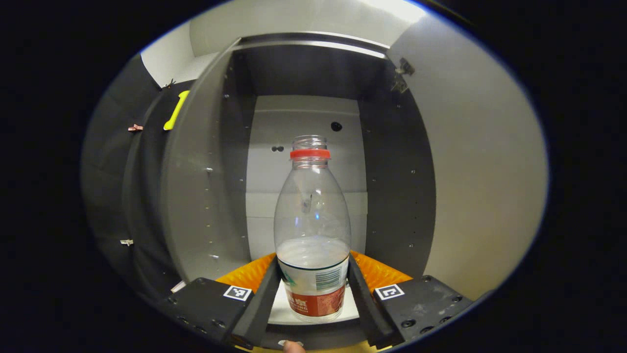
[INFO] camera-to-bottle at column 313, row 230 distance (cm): 9.8
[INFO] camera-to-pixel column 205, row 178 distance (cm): 19.6
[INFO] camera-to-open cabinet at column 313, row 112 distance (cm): 44.8
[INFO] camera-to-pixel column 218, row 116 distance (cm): 21.9
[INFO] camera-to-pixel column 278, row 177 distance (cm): 39.6
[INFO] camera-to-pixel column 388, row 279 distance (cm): 7.6
